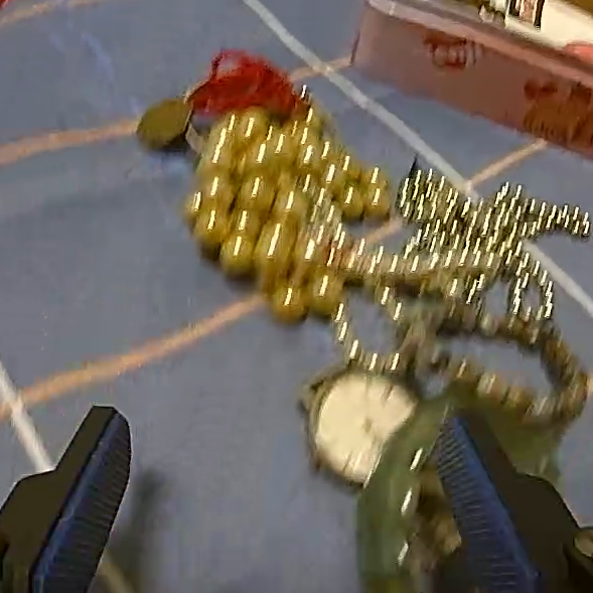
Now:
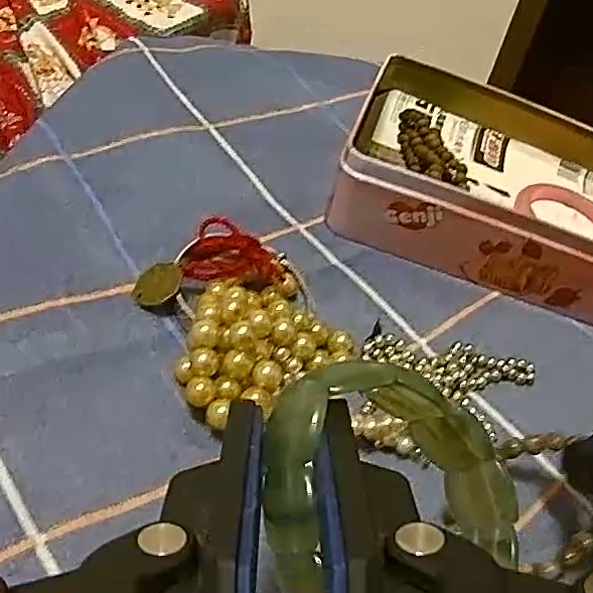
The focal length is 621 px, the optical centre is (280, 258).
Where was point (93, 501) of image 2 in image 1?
[78, 358]
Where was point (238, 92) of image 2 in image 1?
out of view
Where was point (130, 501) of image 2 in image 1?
[127, 358]
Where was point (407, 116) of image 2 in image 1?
out of view
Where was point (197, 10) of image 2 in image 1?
out of view
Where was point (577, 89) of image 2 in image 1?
out of view
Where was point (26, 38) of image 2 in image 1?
out of view
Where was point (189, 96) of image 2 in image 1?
out of view
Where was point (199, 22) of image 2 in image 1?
out of view
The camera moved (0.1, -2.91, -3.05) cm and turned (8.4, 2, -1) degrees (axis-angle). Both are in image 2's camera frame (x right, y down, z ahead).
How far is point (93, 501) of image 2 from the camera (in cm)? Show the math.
Match in image 1: (78, 358)
Lens distortion: too large to triangulate
Estimated depth ≈ 18.0 cm
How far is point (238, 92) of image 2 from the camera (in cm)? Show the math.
Match in image 1: out of view, so can't triangulate
Estimated depth ≈ 39.0 cm
